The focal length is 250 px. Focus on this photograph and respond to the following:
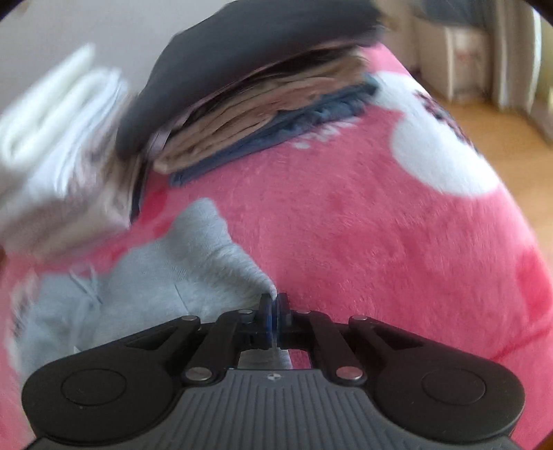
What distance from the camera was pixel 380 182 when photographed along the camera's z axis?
16.7cm

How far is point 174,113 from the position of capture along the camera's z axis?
0.208 meters

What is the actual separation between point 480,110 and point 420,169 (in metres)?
1.071

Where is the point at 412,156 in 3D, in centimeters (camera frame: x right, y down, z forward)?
(10.2, -5.9, 16.6)

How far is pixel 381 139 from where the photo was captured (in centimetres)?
18.6

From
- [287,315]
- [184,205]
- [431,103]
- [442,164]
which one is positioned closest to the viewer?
[287,315]

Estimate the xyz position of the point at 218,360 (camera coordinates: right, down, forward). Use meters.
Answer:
(-0.016, 0.034, 0.065)

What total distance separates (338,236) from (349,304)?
4.5 cm

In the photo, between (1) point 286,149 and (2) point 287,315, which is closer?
(2) point 287,315

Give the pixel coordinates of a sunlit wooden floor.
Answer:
(511,138)

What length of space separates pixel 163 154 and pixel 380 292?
0.793 feet

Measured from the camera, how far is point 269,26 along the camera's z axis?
16.3cm

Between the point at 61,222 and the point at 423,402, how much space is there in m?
0.375

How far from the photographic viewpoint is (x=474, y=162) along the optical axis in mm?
143

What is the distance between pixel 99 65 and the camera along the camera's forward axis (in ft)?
2.589

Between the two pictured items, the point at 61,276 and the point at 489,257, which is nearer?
the point at 489,257

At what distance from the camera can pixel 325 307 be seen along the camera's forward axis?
14.3cm

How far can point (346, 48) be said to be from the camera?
0.180 metres
